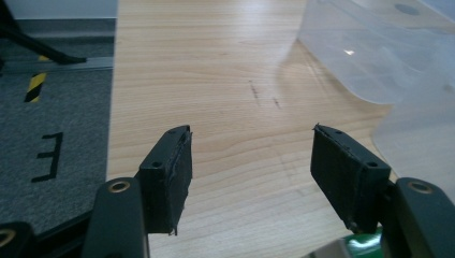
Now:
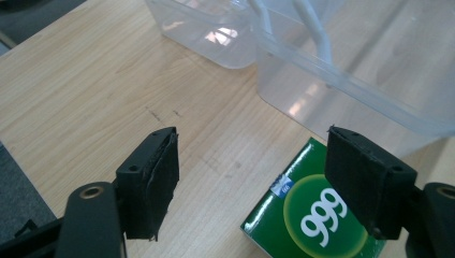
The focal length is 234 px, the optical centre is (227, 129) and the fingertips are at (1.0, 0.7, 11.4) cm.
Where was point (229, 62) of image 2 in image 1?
[358, 92]
